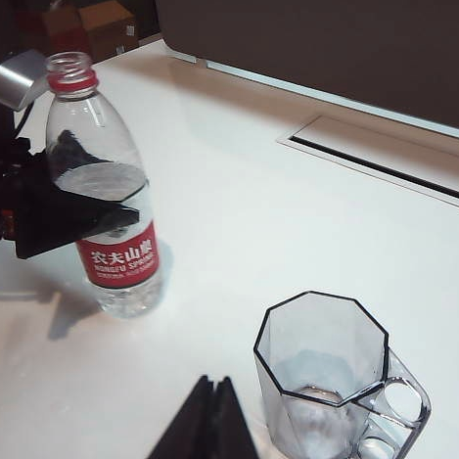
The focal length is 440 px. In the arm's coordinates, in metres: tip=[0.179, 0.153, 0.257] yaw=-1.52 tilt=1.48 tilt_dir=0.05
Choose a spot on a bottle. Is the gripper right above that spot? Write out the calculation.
Bottle: at (93, 158)
Spot straight below the gripper: below the image
Gap right in the image ≈ -0.113 m
Gap up in the image ≈ 0.224 m
Image right, in the arm's axes = (cos(yaw), sin(yaw)) = (cos(-1.52), sin(-1.52)) = (0.051, -0.999)
Image up, in the arm's axes = (-sin(yaw), cos(yaw)) = (0.999, 0.051)
Move = gap right · image right + gap up · image up = -0.113 · (0.051, -0.999) + 0.224 · (0.999, 0.051) = (0.218, 0.124) m
Target = tip + move = (0.179, 0.153) + (0.218, 0.124) = (0.397, 0.277) m
Length of the move = √(0.218² + 0.124²) = 0.251 m
Lined up (within 0.02 m)? 0.251 ≥ 0.02, so no
